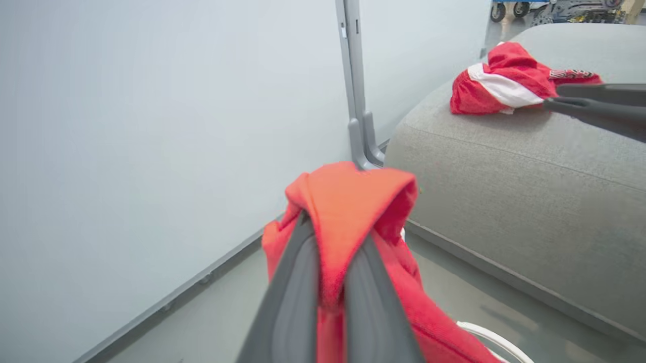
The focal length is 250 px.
Checking point (x=120, y=160) against point (x=382, y=57), the one with less depth is point (x=120, y=160).
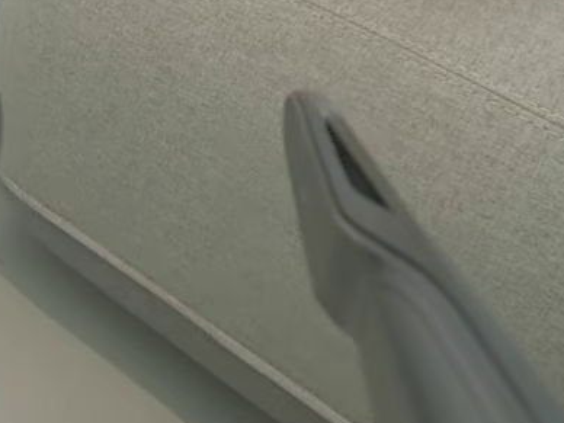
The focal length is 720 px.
Checking the grey seat @ (x=500, y=156) against point (x=240, y=266), the one with less depth is the grey seat @ (x=500, y=156).
